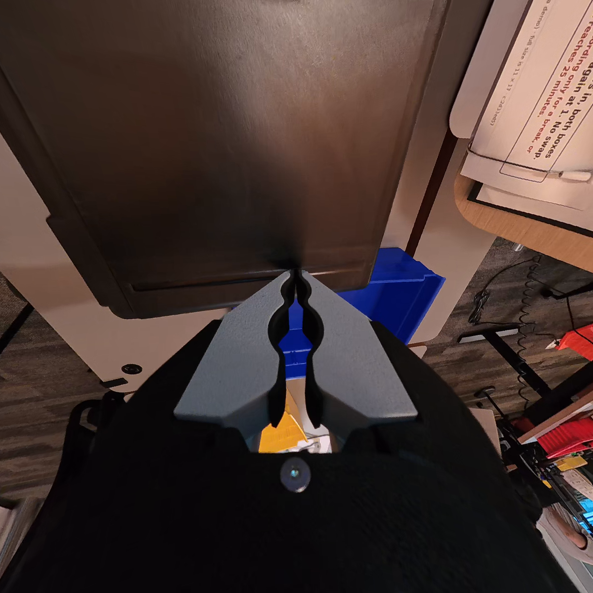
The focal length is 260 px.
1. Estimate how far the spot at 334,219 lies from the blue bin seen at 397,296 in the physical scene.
34.7 centimetres.
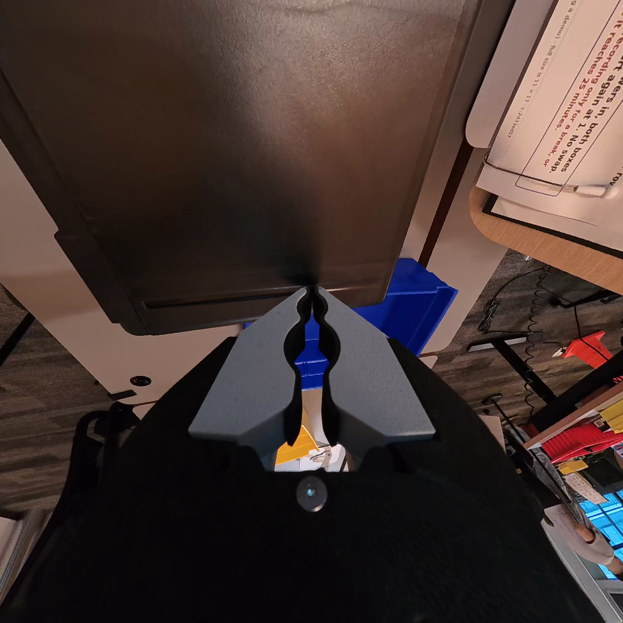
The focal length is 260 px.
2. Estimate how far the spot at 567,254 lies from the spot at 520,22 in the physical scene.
23.2 centimetres.
